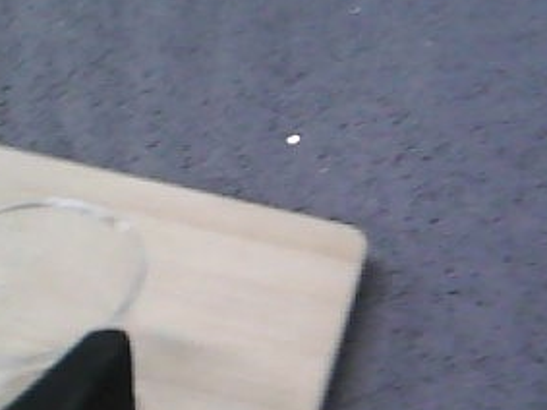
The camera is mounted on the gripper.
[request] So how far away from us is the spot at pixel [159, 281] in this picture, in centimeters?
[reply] ~29.8 cm.
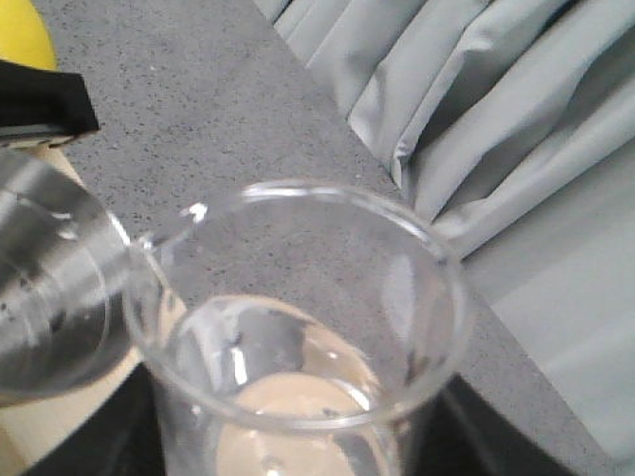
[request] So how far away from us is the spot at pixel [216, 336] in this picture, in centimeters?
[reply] ~11.1 cm.
